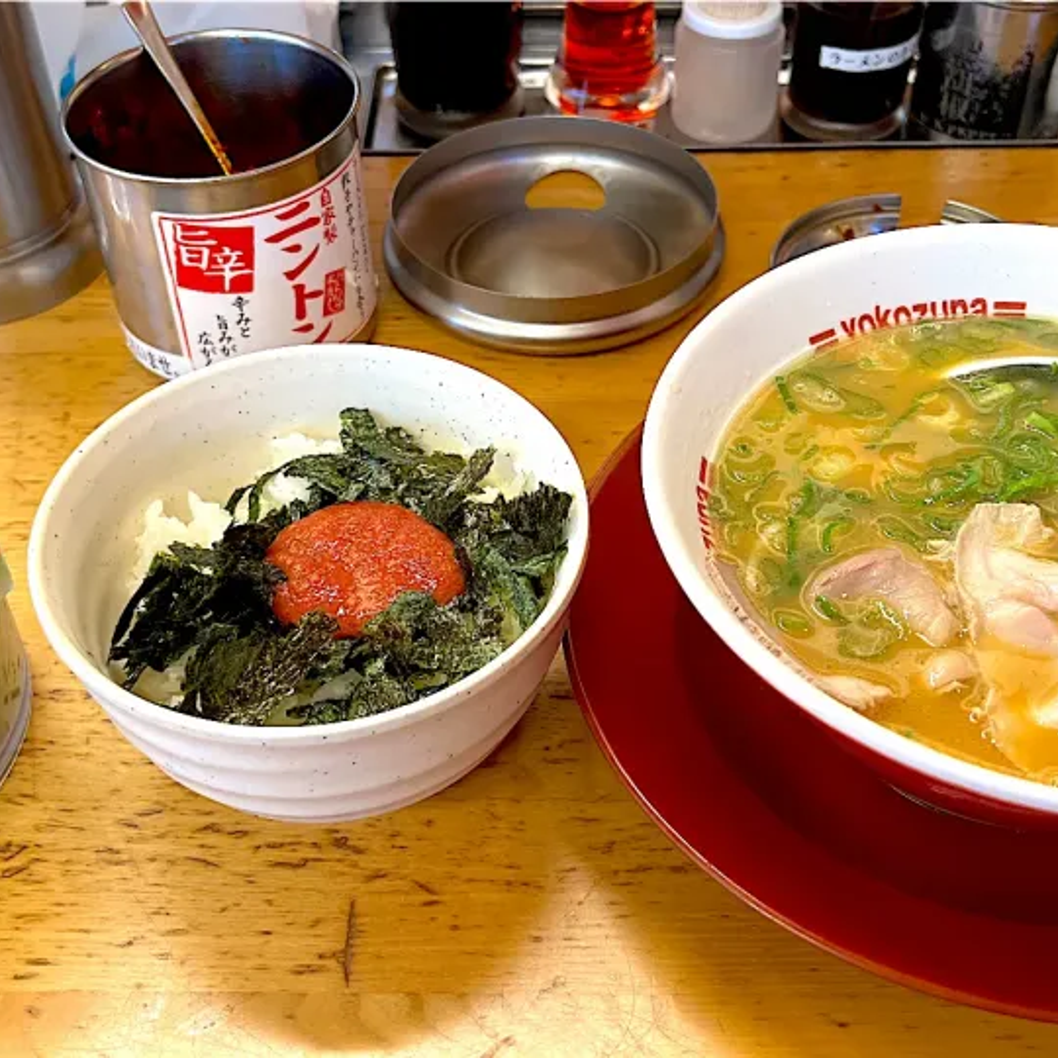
1. width of the metal condiment can?
(a) 5.3 centimeters
(b) 33.5 centimeters
(c) 9.8 centimeters
(d) 18.1 centimeters
c
2. how far away is the metal condiment can from the camera in this shot
(a) 202.2 centimeters
(b) 100.1 centimeters
(c) 24.6 centimeters
(d) 49.6 centimeters
d
